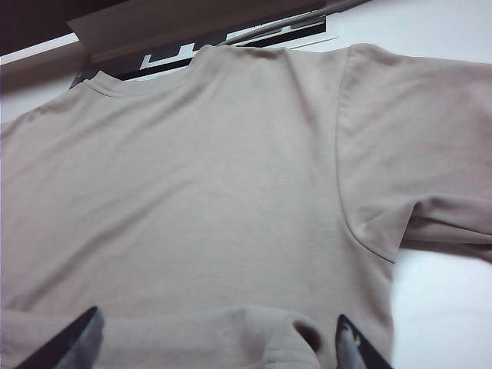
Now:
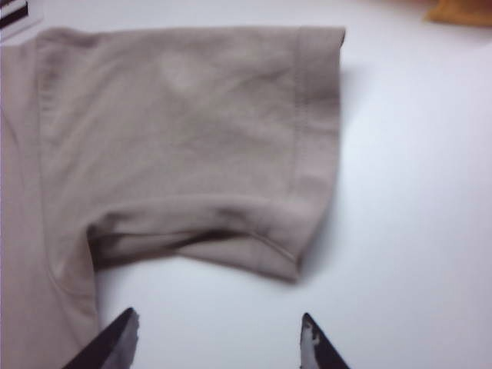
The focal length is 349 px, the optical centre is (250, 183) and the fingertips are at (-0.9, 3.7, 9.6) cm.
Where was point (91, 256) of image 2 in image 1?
[405, 229]
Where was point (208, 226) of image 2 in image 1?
out of view
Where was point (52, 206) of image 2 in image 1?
[348, 181]
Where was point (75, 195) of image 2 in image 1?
[372, 178]
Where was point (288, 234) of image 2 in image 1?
out of view
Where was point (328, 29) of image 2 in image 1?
out of view
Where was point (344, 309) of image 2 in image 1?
out of view
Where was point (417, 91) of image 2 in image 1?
out of view
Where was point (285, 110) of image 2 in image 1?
out of view
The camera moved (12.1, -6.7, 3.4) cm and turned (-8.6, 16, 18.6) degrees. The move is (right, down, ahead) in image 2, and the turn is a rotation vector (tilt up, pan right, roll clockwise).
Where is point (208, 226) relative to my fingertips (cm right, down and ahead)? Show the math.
Match in image 1: out of view, so can't triangulate
Estimated depth ≈ 19.4 cm
Right of the camera = (x − centre x) × depth ÷ focal length = (208 − 250) × 19.4 ÷ 349 = -2.3 cm
Down from the camera = (y − centre y) × depth ÷ focal length = (226 − 183) × 19.4 ÷ 349 = 2.4 cm
From the fingertips = (right, down, depth) − fingertips = (-2.3, 2.4, 19.4) − (-0.9, 3.7, 9.6) = (-1.4, -1.3, 9.8) cm
Between the fingers? no
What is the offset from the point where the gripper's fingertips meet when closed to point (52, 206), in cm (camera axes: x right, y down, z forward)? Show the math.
Match in image 1: (348, 181)
Lens distortion: small
Corrected for the turn = (348, 181) rotated by (8.6, -16, -18.6) degrees = (236, 115)
Disparity in x = 236 − 52 = 184 px
Pixels from centre = 236 − 250 = -14 px
Depth = (focal length × move right − pixels from centre × move ahead) ÷ disparity = (349 × 12.1 − (-14) × 3.4) ÷ 184 = (4222.9 − (-47.6)) ÷ 184 = 4270.5 ÷ 184 = 23.2 cm
Right of the camera = (x − centre x) × depth ÷ focal length = (52 − 250) × 23.2 ÷ 349 = -13.2 cm
Down from the camera = (y − centre y) × depth ÷ focal length = (206 − 183) × 23.2 ÷ 349 = 1.5 cm
From the fingertips = (right, down, depth) − fingertips = (-13.2, 1.5, 23.2) − (-0.9, 3.7, 9.6) = (-12.3, -2.2, 13.6) cm
Between the fingers? no
